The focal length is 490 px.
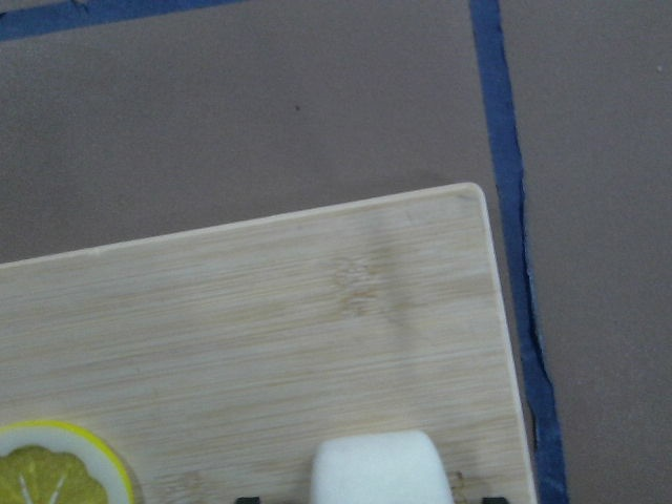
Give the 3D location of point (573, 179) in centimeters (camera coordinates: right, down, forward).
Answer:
(7.9, -2.5, 16.3)

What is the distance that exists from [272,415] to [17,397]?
7.9 cm

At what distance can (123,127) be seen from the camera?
16.5 cm

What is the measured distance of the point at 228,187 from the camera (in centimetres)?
16.4

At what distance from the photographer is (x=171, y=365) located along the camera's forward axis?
14.8 centimetres

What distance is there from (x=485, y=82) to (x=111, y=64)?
126 millimetres

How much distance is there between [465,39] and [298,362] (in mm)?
119

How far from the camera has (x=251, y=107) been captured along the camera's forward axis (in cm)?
16.4

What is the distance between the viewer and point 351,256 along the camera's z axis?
5.77 inches

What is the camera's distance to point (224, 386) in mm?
147

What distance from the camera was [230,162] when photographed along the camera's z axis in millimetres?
164

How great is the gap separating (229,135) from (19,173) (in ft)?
0.239

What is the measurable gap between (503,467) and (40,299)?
0.150 m

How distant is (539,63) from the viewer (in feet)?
0.534

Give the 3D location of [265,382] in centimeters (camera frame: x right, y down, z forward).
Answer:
(-2.1, 3.9, 14.7)

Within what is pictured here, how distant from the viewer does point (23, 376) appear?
0.150 metres

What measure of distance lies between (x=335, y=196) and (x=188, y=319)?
0.201 feet

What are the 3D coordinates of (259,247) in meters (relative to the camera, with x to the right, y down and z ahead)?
(-0.023, -0.002, 0.148)
